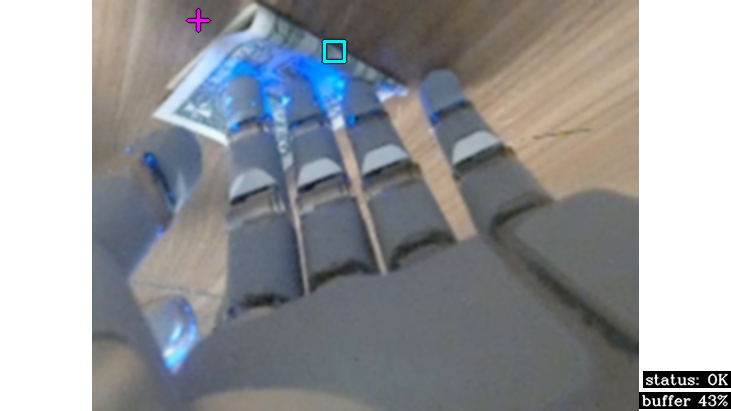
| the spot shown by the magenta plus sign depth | 7 inches |
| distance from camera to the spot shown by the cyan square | 7 inches |
